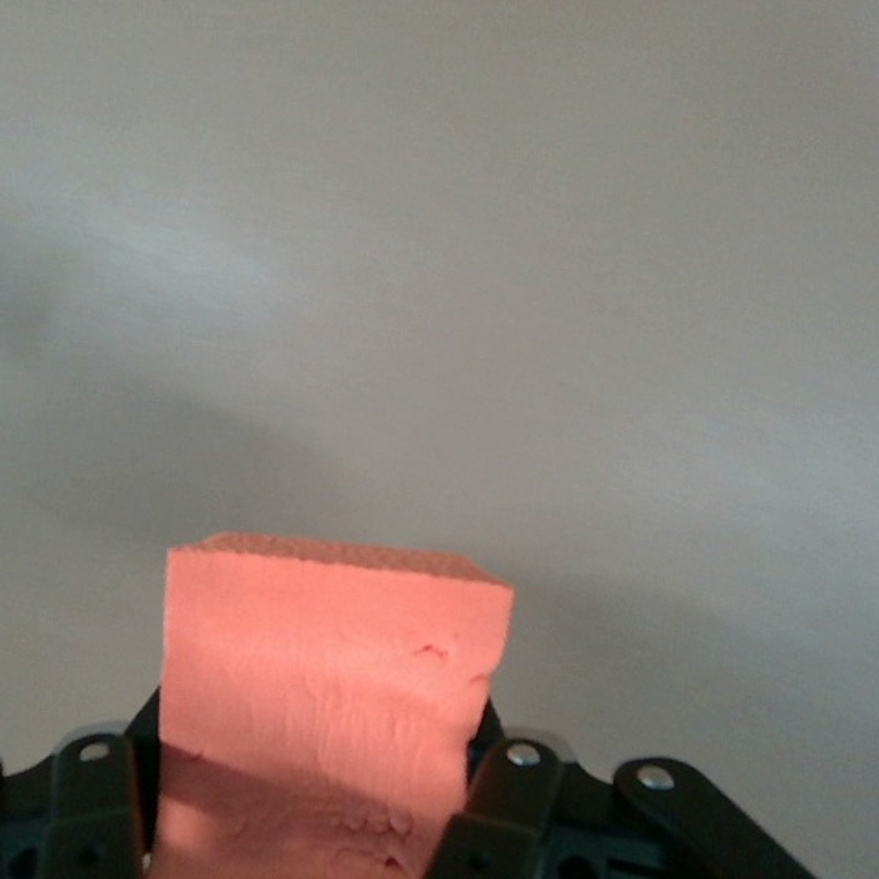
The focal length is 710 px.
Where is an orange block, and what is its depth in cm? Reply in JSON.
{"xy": [326, 667], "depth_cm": 11.4}
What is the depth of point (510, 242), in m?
0.30
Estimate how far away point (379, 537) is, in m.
0.32
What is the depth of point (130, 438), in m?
0.33
